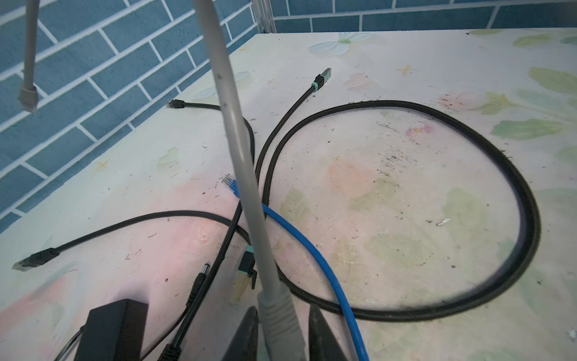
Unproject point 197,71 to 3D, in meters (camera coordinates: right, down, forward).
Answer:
(-0.195, -0.276, 0.474)

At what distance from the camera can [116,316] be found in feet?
0.52

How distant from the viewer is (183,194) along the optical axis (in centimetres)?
25.5

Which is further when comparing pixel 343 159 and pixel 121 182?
pixel 121 182

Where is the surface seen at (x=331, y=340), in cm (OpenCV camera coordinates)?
(1.8, 4.6, 7.0)

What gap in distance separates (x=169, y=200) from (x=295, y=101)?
0.729 ft

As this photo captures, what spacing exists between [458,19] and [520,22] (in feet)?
0.26

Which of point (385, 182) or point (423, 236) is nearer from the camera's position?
point (423, 236)

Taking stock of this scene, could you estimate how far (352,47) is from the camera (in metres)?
0.36

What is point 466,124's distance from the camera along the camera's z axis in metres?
0.21

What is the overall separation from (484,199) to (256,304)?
0.20m

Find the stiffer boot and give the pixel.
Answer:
(278, 328)

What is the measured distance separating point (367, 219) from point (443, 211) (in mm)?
60

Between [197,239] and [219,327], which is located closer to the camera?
[219,327]

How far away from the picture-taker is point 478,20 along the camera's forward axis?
33.9 centimetres

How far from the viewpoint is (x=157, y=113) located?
15.88 inches

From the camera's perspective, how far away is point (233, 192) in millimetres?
235

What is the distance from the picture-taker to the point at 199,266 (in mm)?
194
